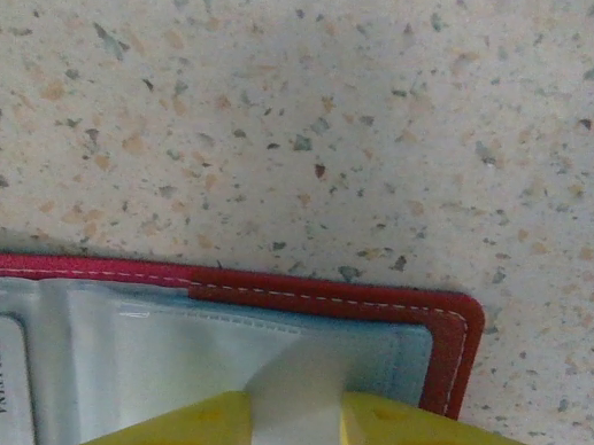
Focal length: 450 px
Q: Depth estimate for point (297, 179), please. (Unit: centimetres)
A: I'd estimate 8.3 centimetres.
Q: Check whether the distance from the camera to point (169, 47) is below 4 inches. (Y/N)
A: Y
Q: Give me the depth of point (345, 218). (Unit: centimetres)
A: About 8.5 centimetres.
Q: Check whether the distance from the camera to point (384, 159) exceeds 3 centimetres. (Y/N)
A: Y
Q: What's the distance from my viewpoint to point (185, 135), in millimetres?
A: Close to 82 millimetres.
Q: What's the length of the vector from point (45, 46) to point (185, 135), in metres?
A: Close to 0.028 metres.
